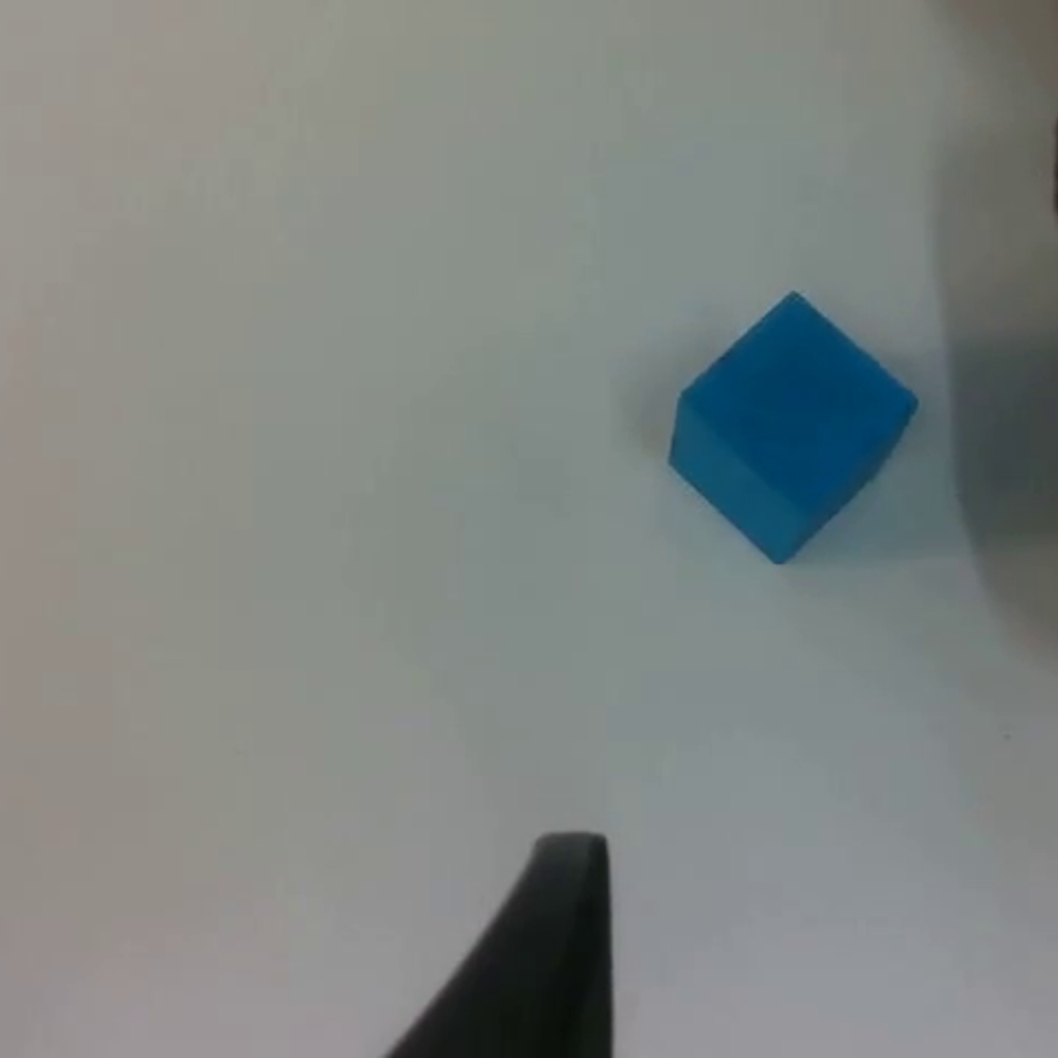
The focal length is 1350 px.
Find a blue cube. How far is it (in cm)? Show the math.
Pixel: (796, 417)
Edges: (712, 504), (858, 348)
Span in the image = √((858 − 712)² + (504 − 348)²) = 214 px
True span ≈ 6.4 cm
Depth = focal length × true span / span in the image = 1350 × 6.4 / 214 = 40.4 cm
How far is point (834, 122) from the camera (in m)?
0.468
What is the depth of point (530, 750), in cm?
39.2
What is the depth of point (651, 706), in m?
0.398
